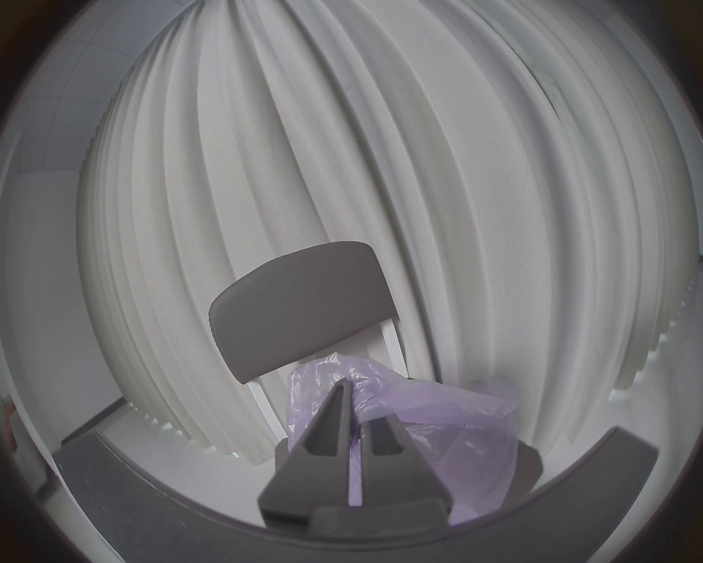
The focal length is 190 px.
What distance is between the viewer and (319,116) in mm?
302

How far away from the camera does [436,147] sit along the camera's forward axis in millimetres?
284

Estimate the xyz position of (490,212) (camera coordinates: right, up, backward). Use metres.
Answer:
(0.261, 0.131, -0.295)

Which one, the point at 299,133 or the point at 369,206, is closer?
the point at 369,206

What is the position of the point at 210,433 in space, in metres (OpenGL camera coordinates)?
(-0.682, -0.731, -0.624)

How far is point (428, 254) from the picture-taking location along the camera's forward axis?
281mm

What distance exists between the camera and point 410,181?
25.9 centimetres

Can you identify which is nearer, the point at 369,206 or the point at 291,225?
the point at 369,206

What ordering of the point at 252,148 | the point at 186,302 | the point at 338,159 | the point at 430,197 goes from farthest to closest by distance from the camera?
the point at 186,302
the point at 252,148
the point at 338,159
the point at 430,197

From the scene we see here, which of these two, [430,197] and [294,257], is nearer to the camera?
[430,197]

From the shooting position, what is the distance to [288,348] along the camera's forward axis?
356 millimetres

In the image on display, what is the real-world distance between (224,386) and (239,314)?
1.621 feet

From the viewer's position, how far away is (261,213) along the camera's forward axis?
41.5 centimetres

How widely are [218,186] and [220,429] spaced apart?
892mm

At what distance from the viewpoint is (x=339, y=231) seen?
437 millimetres

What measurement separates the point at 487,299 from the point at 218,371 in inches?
33.98

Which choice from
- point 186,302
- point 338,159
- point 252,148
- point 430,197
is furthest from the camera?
point 186,302

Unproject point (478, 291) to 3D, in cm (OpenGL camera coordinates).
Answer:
(26.1, -1.8, -34.4)

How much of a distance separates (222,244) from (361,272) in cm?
38.7

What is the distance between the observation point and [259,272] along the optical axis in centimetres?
35.0

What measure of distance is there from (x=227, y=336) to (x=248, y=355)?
55 millimetres

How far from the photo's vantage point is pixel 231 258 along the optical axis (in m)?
0.455

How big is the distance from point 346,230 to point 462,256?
0.254 meters
